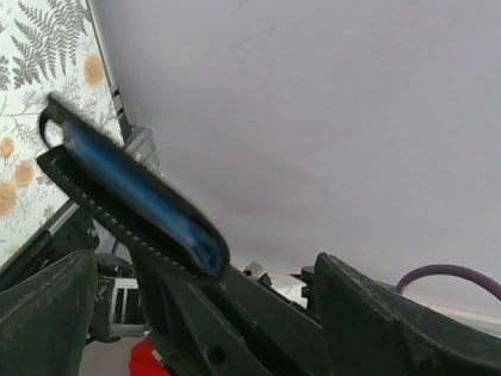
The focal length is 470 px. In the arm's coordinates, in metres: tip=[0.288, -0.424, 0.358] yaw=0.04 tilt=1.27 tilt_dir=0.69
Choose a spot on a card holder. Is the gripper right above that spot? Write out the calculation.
Card holder: at (164, 229)
Spot straight below the gripper: (184, 257)
Error right in the image ≈ -0.001 m
Error up in the image ≈ 0.008 m
Image right, in the arm's axes = (cos(yaw), sin(yaw)) = (cos(0.04), sin(0.04)) = (0.999, 0.040)
Image up, in the arm's axes = (-sin(yaw), cos(yaw)) = (-0.040, 0.999)
Move = error right · image right + error up · image up = -0.001 · (0.999, 0.040) + 0.008 · (-0.040, 0.999) = (-0.001, 0.008) m
Goal = tip + move = (0.288, -0.424) + (-0.001, 0.008) = (0.287, -0.416) m
Length of the move = √((-0.001)² + 0.008²) = 0.008 m
Lined up (within 0.02 m)? 0.008 < 0.02, so yes
